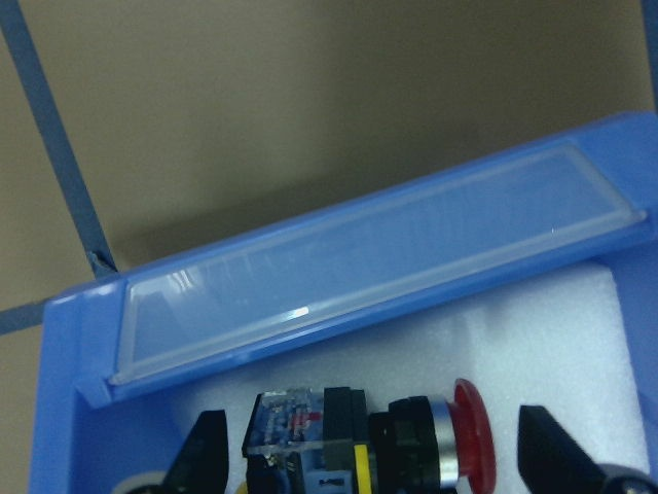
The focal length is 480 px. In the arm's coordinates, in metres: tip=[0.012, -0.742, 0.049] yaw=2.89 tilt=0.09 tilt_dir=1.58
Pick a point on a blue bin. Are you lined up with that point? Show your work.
Blue bin: at (61, 411)
Where the gripper would land: (368, 419)
Gap right in the image ≈ -0.087 m
Gap up in the image ≈ 0.019 m
Image right, in the arm's axes = (cos(yaw), sin(yaw)) = (cos(2.89), sin(2.89)) = (-0.969, 0.249)
Image up, in the arm's axes = (-sin(yaw), cos(yaw)) = (-0.249, -0.969)
Move = gap right * image right + gap up * image up = -0.087 * (-0.969, 0.249) + 0.019 * (-0.249, -0.969) = (0.080, -0.040) m
Goal = tip + move = (0.012, -0.742) + (0.080, -0.040) = (0.092, -0.782) m
Distance to move = sqrt(0.080^2 + (-0.040)^2) = 0.089 m
Lined up (within 0.02 m)? 0.089 >= 0.02, so no
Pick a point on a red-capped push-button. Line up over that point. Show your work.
Red-capped push-button: at (411, 453)
Where the gripper would land: (368, 419)
Gap right in the image ≈ 0.012 m
Gap up in the image ≈ -0.003 m
Image right, in the arm's axes = (cos(yaw), sin(yaw)) = (cos(2.89), sin(2.89)) = (-0.969, 0.249)
Image up, in the arm's axes = (-sin(yaw), cos(yaw)) = (-0.249, -0.969)
Move = gap right * image right + gap up * image up = 0.012 * (-0.969, 0.249) + (-0.003) * (-0.249, -0.969) = (-0.011, 0.006) m
Goal = tip + move = (0.012, -0.742) + (-0.011, 0.006) = (0.001, -0.736) m
Distance to move = sqrt((-0.011)^2 + 0.006^2) = 0.013 m
Lined up before the move (within 0.02 m)? 0.013 < 0.02, so yes
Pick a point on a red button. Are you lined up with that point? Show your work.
Red button: at (467, 449)
Where the gripper would land: (368, 419)
Gap right in the image ≈ 0.030 m
Gap up in the image ≈ -0.003 m
Image right, in the arm's axes = (cos(yaw), sin(yaw)) = (cos(2.89), sin(2.89)) = (-0.969, 0.249)
Image up, in the arm's axes = (-sin(yaw), cos(yaw)) = (-0.249, -0.969)
Move = gap right * image right + gap up * image up = 0.030 * (-0.969, 0.249) + (-0.003) * (-0.249, -0.969) = (-0.028, 0.010) m
Goal = tip + move = (0.012, -0.742) + (-0.028, 0.010) = (-0.016, -0.732) m
Distance to move = sqrt((-0.028)^2 + 0.010^2) = 0.030 m
Lined up (within 0.02 m)? 0.030 >= 0.02, so no
